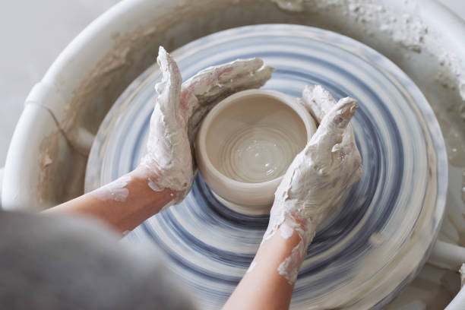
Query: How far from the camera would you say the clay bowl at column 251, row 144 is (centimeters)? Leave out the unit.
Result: 58.3
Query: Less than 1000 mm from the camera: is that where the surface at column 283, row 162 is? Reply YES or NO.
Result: YES.
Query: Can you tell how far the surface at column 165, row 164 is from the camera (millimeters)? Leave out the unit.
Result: 521
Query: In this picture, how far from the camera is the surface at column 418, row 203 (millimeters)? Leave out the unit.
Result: 534
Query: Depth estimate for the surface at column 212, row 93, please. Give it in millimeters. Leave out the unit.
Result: 560
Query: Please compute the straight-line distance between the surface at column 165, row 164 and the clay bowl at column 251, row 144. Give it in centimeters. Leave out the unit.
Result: 9.8
